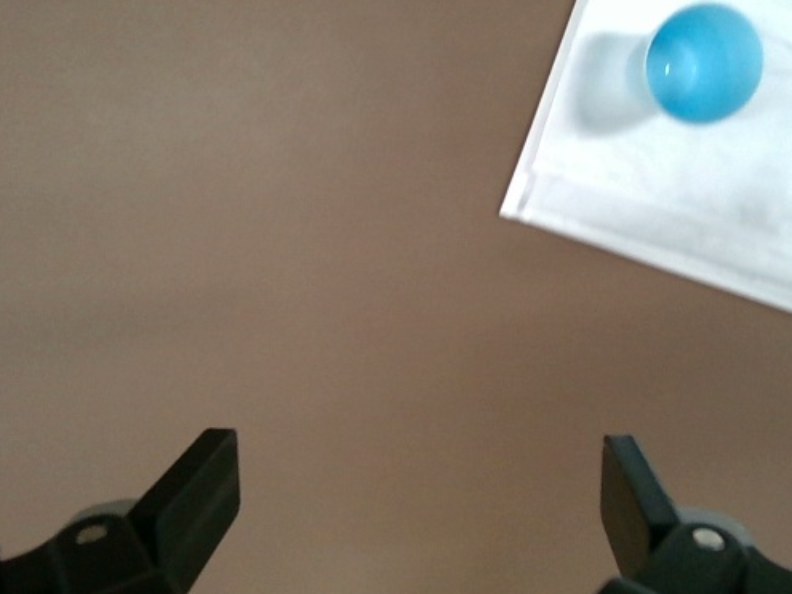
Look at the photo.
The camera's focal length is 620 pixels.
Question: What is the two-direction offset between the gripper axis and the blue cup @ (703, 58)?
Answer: Shift 18.0 centimeters right and 15.8 centimeters up.

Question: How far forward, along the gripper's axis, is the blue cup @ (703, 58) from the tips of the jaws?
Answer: 28.4 centimeters ahead.

